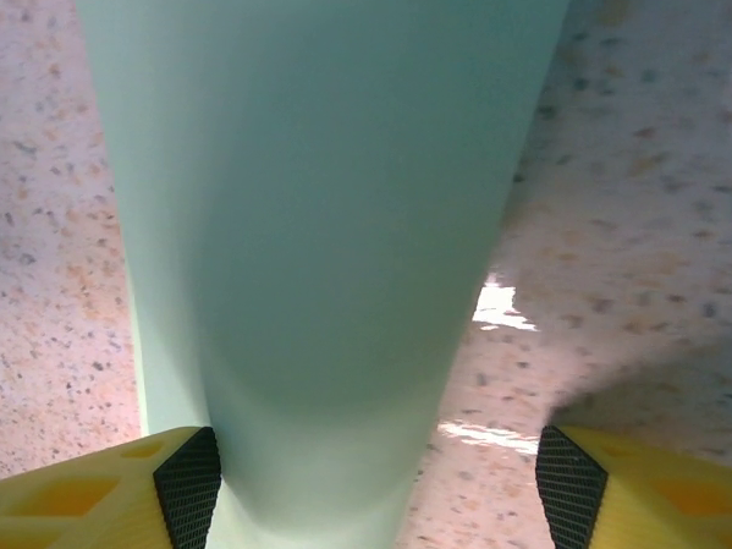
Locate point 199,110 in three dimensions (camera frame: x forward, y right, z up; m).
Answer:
(0.076, -0.026, 0.026)

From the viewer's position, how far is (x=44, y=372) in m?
0.161

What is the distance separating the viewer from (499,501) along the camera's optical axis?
4.18 inches

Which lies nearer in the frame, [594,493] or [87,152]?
[594,493]

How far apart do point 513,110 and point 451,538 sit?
4.08 inches

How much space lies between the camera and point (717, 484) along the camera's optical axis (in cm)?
6.5

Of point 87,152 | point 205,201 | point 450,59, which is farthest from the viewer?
point 87,152

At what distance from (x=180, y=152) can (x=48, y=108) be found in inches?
1.86

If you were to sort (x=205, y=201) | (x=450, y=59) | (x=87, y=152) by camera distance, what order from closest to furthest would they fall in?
(x=450, y=59) < (x=205, y=201) < (x=87, y=152)

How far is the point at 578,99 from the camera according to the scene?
0.213ft

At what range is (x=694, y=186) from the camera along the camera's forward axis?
64 mm

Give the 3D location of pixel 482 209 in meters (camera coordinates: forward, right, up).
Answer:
(0.071, 0.017, 0.010)

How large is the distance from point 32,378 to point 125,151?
0.119 metres

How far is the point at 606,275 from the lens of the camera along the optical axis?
0.244 ft

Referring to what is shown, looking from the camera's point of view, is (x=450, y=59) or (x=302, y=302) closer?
(x=450, y=59)

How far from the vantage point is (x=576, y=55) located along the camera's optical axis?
63 millimetres

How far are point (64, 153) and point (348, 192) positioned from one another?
77 mm

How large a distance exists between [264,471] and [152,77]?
0.261ft

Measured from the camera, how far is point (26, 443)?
0.640 feet

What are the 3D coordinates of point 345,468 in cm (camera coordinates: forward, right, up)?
(10.0, -0.4, -4.0)

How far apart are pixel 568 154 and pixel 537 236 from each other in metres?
0.014

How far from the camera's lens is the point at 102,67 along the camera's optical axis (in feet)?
0.294
